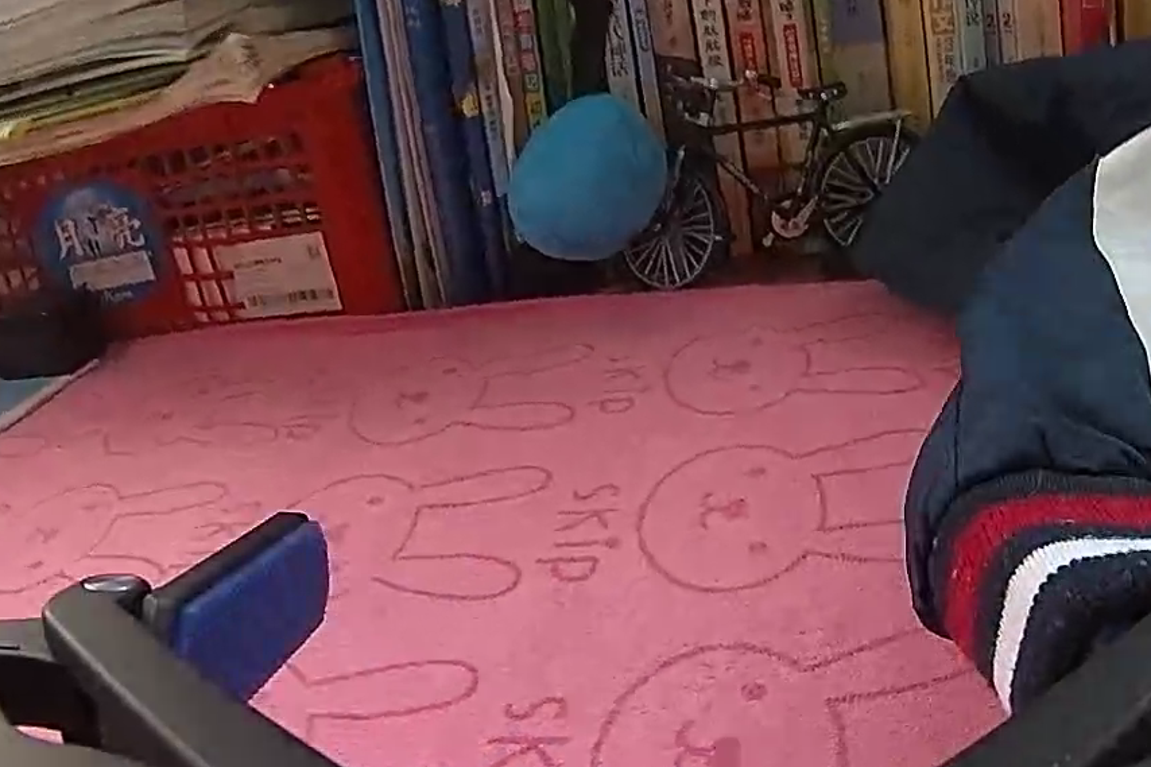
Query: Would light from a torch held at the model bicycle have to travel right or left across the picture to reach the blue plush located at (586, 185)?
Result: left
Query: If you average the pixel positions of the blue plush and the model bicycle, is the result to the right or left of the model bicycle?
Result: left
